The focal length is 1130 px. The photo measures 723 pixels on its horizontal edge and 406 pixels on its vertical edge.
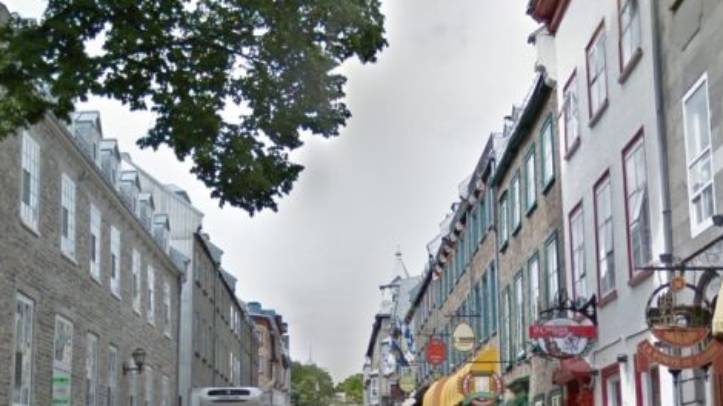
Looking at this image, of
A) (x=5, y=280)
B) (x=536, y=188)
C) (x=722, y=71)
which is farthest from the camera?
(x=536, y=188)

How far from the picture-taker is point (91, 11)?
1466cm

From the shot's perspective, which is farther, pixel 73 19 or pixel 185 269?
pixel 185 269

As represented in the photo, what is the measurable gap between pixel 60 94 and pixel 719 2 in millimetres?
7864

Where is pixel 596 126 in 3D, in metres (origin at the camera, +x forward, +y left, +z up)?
(17.97, -3.63, 1.18)

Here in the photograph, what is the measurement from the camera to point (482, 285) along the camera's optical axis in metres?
31.7

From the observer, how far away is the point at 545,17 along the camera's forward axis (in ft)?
70.3

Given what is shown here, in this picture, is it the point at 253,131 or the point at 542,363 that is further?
the point at 542,363

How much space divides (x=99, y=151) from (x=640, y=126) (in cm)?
1665

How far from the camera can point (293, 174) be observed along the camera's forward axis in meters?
16.3

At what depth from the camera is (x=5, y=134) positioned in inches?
578

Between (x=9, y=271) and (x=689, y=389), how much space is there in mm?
12036

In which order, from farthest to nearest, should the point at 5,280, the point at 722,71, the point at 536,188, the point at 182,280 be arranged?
the point at 182,280
the point at 536,188
the point at 5,280
the point at 722,71

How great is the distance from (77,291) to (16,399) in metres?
5.02

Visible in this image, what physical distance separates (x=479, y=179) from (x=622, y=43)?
48.0ft

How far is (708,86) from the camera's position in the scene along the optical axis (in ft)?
42.0

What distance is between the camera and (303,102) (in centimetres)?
1586

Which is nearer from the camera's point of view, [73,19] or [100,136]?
[73,19]

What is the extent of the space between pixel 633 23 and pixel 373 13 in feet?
11.7

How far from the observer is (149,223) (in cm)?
3555

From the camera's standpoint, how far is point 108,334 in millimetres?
28605

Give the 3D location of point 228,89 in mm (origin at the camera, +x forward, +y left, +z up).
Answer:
(16068, 1895, 1610)

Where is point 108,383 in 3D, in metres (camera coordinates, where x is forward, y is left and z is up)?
(28.90, 6.57, -4.70)
